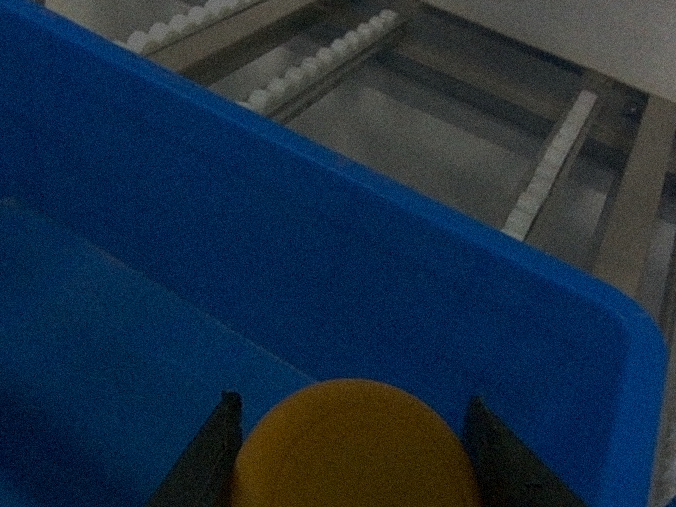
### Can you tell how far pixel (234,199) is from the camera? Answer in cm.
33.5 cm

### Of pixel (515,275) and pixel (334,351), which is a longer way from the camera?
pixel (334,351)

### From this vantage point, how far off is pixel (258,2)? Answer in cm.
85.5 cm

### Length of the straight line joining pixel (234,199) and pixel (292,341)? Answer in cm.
9.8 cm

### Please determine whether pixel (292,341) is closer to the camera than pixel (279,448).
no

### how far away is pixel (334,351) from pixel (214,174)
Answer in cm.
12.2 cm

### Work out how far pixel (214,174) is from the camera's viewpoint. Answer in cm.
33.2 cm

